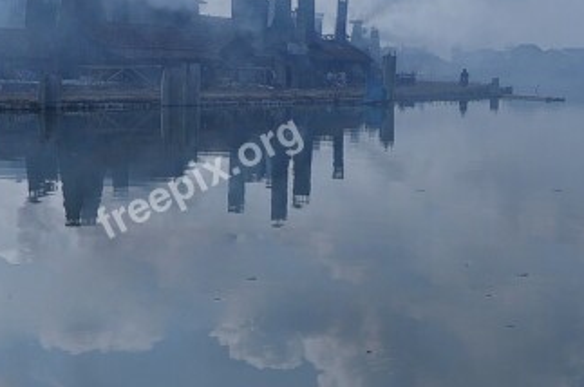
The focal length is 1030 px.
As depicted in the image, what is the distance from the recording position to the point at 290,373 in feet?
28.0

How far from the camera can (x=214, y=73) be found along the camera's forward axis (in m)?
75.7

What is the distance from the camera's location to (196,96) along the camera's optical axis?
51.7 metres

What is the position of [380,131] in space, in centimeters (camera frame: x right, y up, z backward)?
(353, 250, -4197)

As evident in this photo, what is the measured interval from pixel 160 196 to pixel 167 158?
308 inches

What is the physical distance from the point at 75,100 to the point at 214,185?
30209mm

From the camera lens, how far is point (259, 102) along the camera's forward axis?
63.9 meters

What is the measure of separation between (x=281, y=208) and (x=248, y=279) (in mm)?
6164

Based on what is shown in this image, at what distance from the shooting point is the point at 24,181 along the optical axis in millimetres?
21162

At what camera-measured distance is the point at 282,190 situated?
68.1 feet

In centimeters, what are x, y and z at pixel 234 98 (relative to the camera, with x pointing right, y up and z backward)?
(-352, 569, -6229)

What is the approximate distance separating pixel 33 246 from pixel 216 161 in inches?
499

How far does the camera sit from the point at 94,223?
52.5ft

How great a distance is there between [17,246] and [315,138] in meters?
22.7

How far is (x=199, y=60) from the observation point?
7379 centimetres

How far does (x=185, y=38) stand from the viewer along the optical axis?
246 ft

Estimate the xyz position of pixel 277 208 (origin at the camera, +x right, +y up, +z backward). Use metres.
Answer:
(-0.27, -0.27, -18.16)
